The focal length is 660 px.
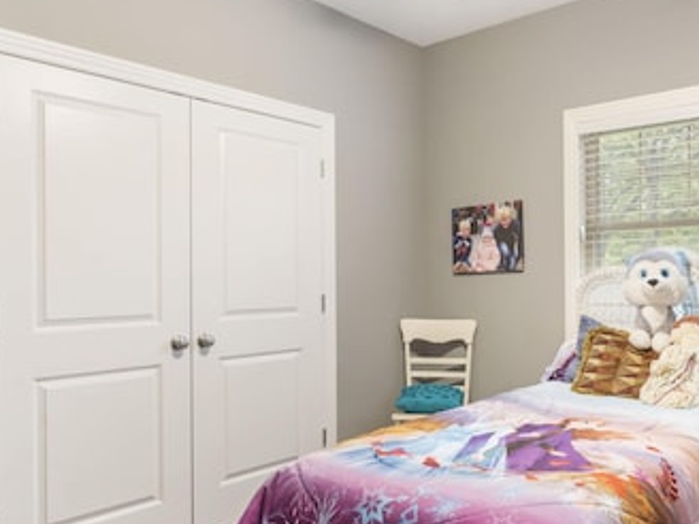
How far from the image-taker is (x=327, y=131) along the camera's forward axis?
3.82 m

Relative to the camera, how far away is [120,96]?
10.0 ft

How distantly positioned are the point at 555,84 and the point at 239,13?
171 cm

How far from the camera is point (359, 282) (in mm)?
3969

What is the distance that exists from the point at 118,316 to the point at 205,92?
111 centimetres

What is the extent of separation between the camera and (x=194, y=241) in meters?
3.28

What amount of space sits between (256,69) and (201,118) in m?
0.43

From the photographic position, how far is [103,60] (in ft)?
9.88

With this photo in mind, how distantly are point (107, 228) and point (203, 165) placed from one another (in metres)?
0.55

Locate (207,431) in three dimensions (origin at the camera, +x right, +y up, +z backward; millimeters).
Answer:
(-647, -806, -3291)

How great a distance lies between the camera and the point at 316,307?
374 cm

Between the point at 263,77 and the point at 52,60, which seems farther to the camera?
the point at 263,77

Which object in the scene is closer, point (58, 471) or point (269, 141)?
point (58, 471)

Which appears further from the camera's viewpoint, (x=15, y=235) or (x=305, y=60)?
(x=305, y=60)

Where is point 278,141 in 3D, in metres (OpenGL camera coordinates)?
(-0.34, 0.62, -3.60)

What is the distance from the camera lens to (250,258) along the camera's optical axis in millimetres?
3476

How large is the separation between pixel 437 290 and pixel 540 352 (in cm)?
86

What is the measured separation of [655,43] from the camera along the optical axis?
324cm

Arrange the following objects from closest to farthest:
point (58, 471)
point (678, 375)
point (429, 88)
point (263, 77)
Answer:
1. point (678, 375)
2. point (58, 471)
3. point (263, 77)
4. point (429, 88)

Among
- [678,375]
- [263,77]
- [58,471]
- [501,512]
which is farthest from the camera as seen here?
[263,77]

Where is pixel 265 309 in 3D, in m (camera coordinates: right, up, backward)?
(-0.41, -0.25, -3.53)

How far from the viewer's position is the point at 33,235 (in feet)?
9.24

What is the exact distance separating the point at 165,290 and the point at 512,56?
92.5 inches
